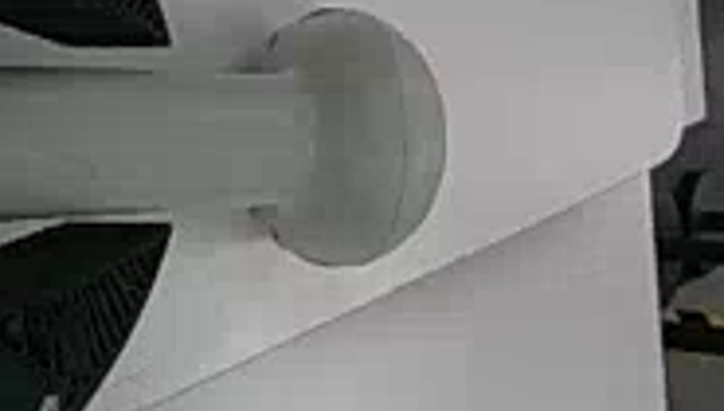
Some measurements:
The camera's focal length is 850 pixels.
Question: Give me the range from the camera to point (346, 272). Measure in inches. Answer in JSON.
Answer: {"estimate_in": 11.8}

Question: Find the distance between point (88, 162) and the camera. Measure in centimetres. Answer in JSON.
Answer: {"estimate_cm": 16.3}

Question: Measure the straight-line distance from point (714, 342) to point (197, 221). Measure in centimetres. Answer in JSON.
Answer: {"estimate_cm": 131.3}

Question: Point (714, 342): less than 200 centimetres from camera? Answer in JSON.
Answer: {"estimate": true}

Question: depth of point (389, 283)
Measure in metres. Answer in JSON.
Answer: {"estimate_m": 0.316}

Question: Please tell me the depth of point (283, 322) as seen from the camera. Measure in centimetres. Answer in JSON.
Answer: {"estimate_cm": 28.0}

